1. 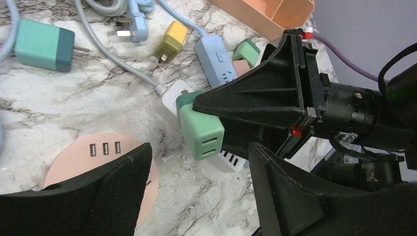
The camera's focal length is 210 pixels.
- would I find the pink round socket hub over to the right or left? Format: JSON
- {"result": "left"}
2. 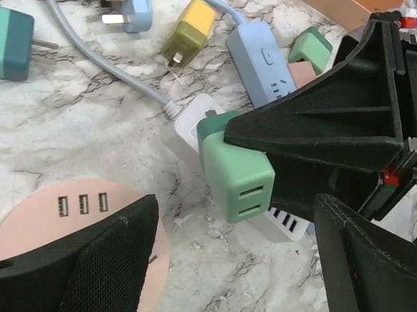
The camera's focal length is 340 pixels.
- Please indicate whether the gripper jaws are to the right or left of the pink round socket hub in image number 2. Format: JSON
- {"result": "right"}
